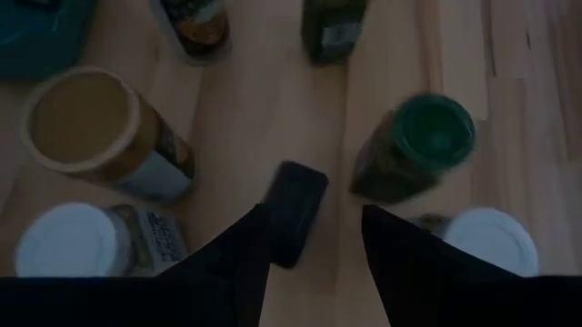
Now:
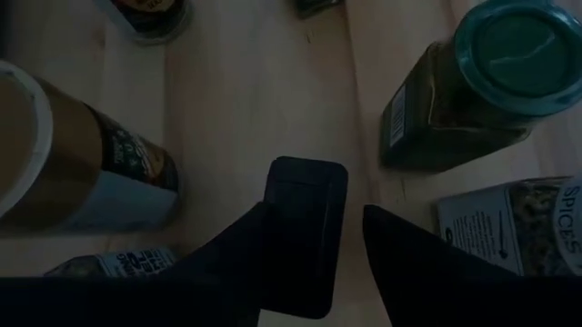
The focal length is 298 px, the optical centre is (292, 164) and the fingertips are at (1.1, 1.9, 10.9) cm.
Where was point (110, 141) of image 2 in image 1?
[162, 132]
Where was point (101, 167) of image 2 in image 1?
[153, 148]
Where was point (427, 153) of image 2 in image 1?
[381, 187]
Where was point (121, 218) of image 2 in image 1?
[152, 187]
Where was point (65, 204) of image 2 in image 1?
[129, 167]
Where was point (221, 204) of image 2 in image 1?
[222, 196]
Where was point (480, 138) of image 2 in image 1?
[411, 182]
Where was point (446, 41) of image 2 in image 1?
[393, 114]
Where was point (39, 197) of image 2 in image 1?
[120, 159]
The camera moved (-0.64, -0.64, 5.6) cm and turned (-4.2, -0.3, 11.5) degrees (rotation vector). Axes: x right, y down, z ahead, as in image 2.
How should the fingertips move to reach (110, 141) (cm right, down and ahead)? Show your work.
Same point in image 1: (162, 132)
Lens distortion: small
With the camera's turn undone = (162, 132) rotated by (4.2, 0.3, -11.5) degrees = (157, 137)
Disparity in x = 157 − 110 = 47 px
Pixels from centre = 157 − 292 = -135 px
Depth = (focal length × move right − pixels from centre × move ahead) / disparity = (298 × (-0.64) − (-135) × 5.6) / 47 = (-190.72 − (-756)) / 47 = 565.28 / 47 = 12.0 cm
Right of the camera = (x − centre x) × depth / focal length = (110 − 292) × 12.0 / 298 = -7.3 cm
Down from the camera = (y − centre y) × depth / focal length = (141 − 164) × 12.0 / 298 = -0.9 cm
From the fingertips = (right, down, depth) − fingertips = (-7.3, -0.9, 12.0) − (1.1, 1.9, 10.9) = (-8.4, -2.8, 1.1) cm
Between the fingers? no
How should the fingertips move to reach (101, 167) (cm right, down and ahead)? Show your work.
Same point in image 1: (153, 148)
Lens distortion: small
With the camera's turn undone = (153, 148) rotated by (4.2, 0.3, -11.5) degrees = (152, 154)
Disparity in x = 152 − 101 = 51 px
Pixels from centre = 152 − 292 = -140 px
Depth = (focal length × move right − pixels from centre × move ahead) / disparity = (298 × (-0.64) − (-140) × 5.6) / 51 = (-190.72 − (-784)) / 51 = 593.28 / 51 = 11.6 cm
Right of the camera = (x − centre x) × depth / focal length = (101 − 292) × 11.6 / 298 = -7.4 cm
Down from the camera = (y − centre y) × depth / focal length = (167 − 164) × 11.6 / 298 = 0.1 cm
From the fingertips = (right, down, depth) − fingertips = (-7.4, 0.1, 11.6) − (1.1, 1.9, 10.9) = (-8.5, -1.8, 0.7) cm
Between the fingers? no
